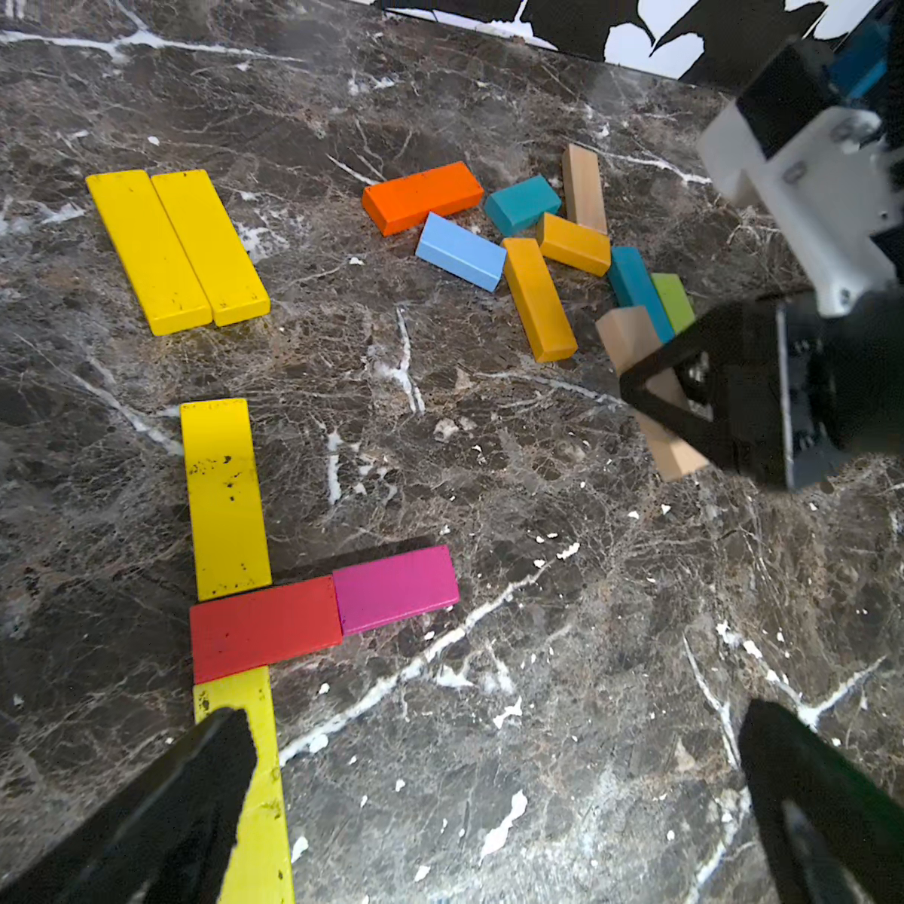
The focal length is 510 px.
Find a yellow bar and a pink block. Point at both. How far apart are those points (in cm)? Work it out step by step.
Yellow bar: pixel (227, 525), depth ≈ 23.3 cm
Pink block: pixel (393, 588), depth ≈ 24.9 cm
Difference in the image plane ≈ 8.0 cm
Depth difference = 24.9 - 23.3 = 1.6 cm
Total distance = √(difference in the image plane² + depth difference²) = √(8.0² + 1.6²) = 8.2 cm
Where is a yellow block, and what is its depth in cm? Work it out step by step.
Location: (137, 224)
Edge pixels: (116, 172), (185, 329)
Span in pixels = √((185 - 116)² + (329 - 172)²) = 171 px
Actual span ≈ 9.4 cm
Distance = focal length · actual span / span in pixels = 510 · 9.4 / 171 = 28.0 cm
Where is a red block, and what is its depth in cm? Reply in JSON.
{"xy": [268, 626], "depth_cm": 22.4}
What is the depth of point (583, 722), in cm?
27.5
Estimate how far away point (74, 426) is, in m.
0.238
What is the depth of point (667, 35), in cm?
58.7
